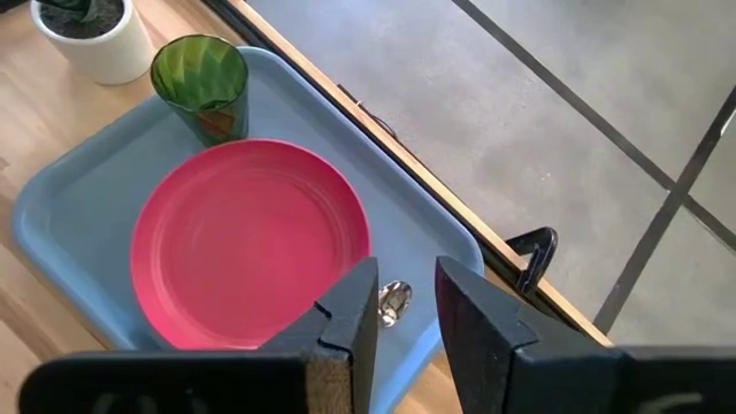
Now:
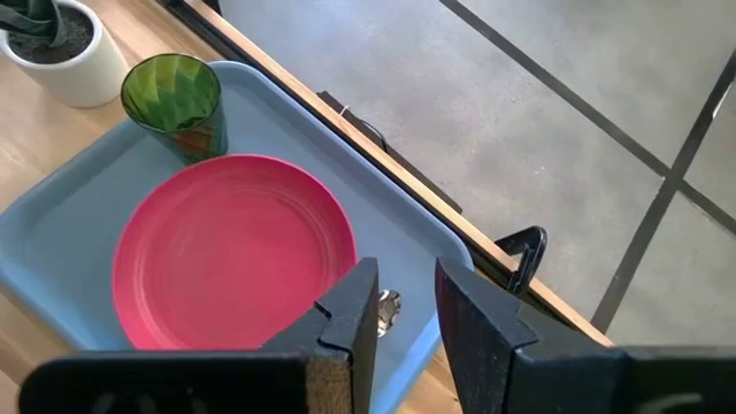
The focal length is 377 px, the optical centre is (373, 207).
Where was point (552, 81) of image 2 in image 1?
[563, 88]
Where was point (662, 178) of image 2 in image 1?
[667, 192]
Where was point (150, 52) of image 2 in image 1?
[175, 33]
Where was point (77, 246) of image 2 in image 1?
[96, 221]
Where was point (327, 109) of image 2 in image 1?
[346, 101]
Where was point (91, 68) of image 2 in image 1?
[118, 46]
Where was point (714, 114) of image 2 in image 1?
[722, 131]
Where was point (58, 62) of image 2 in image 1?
[87, 38]
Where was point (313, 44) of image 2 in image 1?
[327, 38]
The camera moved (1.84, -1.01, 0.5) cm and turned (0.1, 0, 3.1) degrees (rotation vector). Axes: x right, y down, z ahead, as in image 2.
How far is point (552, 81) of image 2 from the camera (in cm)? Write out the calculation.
Match in image 1: (563, 88)
Lens distortion: small
With the camera's turn undone = (563, 88) rotated by (-0.1, 0, -3.1) degrees = (556, 79)
Parallax in x = 556 − 552 = 4 px, too small to triangulate
Estimated depth ≈ 172.3 cm
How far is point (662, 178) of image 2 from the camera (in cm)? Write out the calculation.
Match in image 1: (667, 192)
Lens distortion: small
With the camera's turn undone = (667, 192) rotated by (-0.1, 0, -3.1) degrees = (666, 177)
Parallax in x = 666 − 662 = 4 px, too small to triangulate
Estimated depth ≈ 166.1 cm
